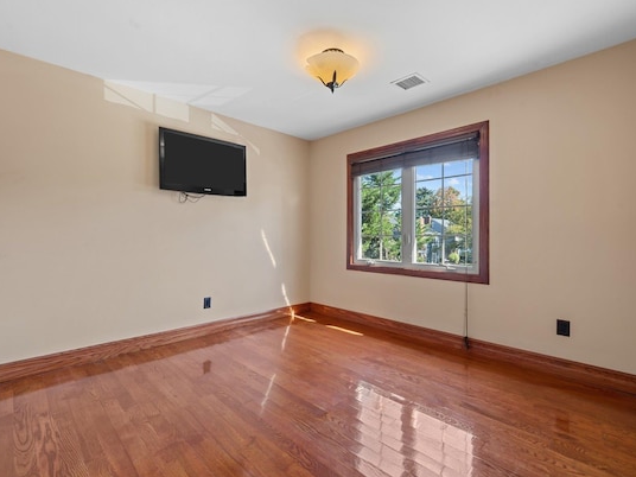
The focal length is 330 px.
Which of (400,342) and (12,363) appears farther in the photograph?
(400,342)

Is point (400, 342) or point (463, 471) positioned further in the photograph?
point (400, 342)

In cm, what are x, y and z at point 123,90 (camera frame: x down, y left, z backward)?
(-135, 178, -299)

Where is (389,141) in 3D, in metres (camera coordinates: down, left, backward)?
(-1.11, -0.82, -3.82)

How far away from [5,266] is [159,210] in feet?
3.99

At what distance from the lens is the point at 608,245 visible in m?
2.43

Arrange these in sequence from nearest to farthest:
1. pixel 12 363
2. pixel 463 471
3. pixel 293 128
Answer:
pixel 463 471
pixel 12 363
pixel 293 128

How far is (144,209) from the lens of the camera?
312 centimetres

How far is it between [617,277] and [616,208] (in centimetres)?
49

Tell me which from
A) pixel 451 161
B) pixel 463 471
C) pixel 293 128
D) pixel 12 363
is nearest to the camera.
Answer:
pixel 463 471

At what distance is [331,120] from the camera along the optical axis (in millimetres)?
3918

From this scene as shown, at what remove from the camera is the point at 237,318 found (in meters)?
3.83

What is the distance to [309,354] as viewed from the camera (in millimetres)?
3005

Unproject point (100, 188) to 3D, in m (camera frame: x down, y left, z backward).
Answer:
(-0.44, 1.90, -2.85)

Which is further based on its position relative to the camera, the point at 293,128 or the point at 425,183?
the point at 293,128

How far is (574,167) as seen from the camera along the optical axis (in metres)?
2.58

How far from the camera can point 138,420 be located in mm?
1906

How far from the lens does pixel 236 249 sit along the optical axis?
386 cm

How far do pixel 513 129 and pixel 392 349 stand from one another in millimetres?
2224

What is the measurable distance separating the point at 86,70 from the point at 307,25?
1939mm

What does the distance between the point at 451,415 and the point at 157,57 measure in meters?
3.21

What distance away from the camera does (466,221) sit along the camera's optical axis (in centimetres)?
323

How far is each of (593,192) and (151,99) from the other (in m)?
3.83
